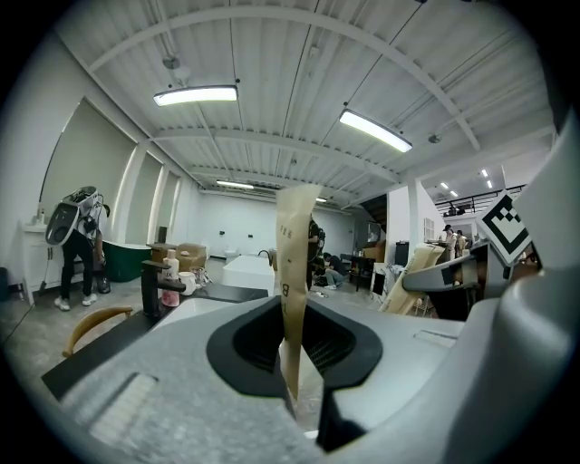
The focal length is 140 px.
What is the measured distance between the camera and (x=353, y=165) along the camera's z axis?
8.076 feet

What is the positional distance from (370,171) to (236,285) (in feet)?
10.786

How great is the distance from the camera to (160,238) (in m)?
3.216

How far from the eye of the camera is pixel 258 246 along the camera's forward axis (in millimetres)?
4940

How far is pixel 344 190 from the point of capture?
4.347 m

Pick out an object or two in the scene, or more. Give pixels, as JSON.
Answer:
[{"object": "tan paper pack", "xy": [294, 272]}]

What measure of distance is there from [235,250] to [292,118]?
4394 millimetres

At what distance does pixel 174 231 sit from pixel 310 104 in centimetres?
471.2

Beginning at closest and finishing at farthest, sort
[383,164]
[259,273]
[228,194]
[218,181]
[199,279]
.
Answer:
[199,279], [259,273], [383,164], [218,181], [228,194]

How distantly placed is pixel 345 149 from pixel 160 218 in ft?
16.103

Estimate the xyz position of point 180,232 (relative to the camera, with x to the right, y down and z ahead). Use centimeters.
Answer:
(-356.8, 8.1, 388.0)

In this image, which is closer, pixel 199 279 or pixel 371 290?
pixel 199 279

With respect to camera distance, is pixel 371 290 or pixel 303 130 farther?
pixel 371 290

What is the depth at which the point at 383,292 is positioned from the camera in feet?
7.402

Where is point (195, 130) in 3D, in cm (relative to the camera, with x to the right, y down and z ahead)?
(-179.1, -191.3, 199.8)

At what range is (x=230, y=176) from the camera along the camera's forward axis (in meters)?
3.752

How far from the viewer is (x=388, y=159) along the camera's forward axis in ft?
7.546

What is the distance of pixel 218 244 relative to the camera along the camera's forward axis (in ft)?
15.566
